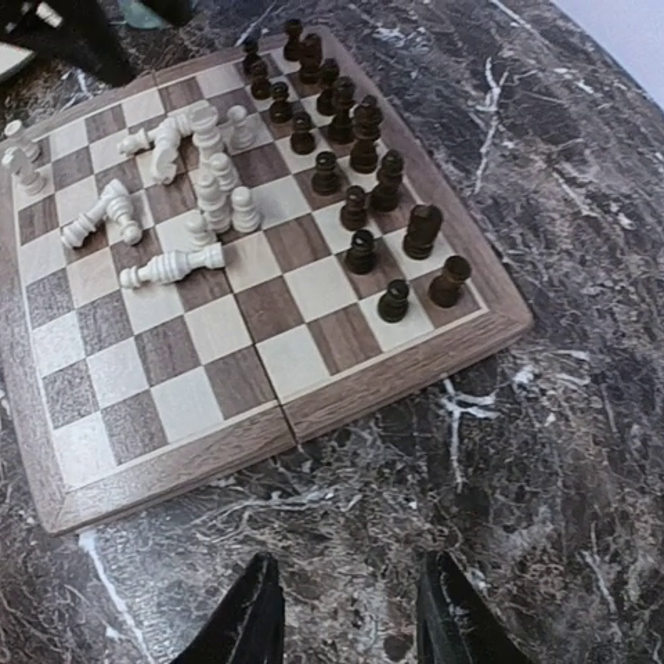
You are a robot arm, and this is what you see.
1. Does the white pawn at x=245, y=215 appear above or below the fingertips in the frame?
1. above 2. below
1
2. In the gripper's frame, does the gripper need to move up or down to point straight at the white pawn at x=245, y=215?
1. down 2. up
2
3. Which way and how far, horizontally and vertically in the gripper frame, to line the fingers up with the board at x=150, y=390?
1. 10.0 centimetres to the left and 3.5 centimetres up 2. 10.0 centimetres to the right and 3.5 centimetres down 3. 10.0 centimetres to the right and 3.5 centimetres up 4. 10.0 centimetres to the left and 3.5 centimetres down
4
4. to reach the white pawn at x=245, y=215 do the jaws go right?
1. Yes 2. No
2
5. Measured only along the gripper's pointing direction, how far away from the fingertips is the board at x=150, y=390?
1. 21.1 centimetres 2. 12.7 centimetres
2
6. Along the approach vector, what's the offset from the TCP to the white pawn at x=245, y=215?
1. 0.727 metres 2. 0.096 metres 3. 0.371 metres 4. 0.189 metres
4
